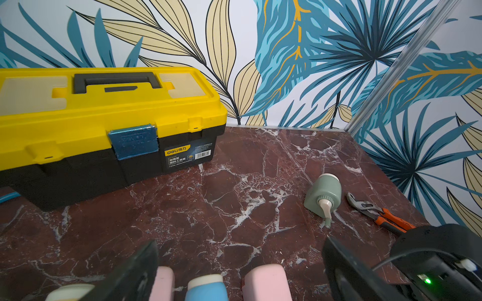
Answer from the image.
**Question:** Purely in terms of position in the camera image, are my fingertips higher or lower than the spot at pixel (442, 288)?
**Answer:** higher

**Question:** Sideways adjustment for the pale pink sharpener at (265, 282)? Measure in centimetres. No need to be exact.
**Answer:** right 3 cm

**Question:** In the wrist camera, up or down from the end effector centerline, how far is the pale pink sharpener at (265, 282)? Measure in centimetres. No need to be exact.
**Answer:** down 18 cm

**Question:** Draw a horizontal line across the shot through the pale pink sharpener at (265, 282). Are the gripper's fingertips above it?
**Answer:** yes

